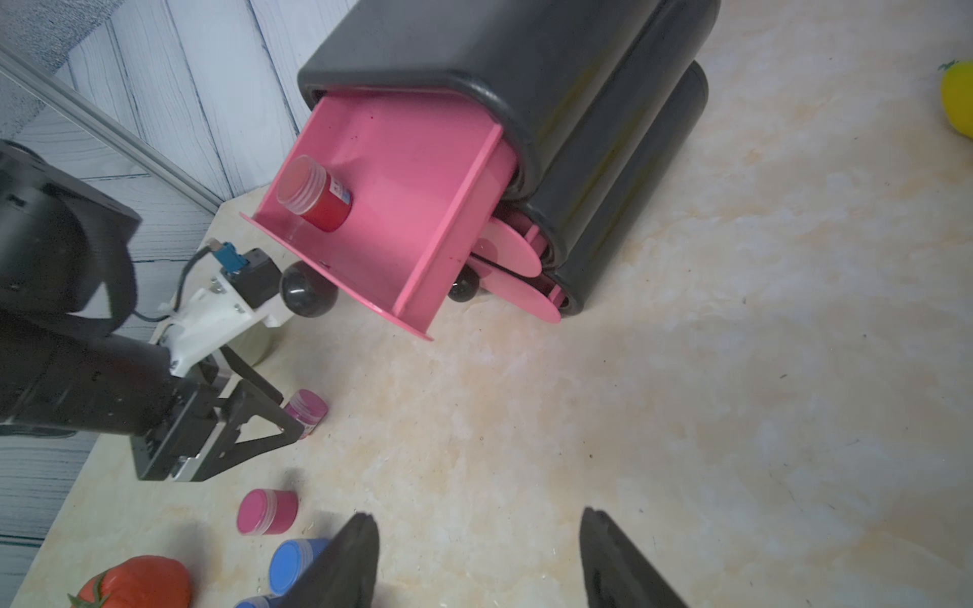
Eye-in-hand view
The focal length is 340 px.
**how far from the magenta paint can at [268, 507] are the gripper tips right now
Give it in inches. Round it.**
~11 inches

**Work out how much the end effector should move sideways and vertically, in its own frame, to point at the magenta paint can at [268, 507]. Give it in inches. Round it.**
left by 7 inches, down by 6 inches

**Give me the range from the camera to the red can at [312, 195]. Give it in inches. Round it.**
~8 inches

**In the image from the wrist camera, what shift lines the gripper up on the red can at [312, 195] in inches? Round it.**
left by 4 inches, up by 2 inches

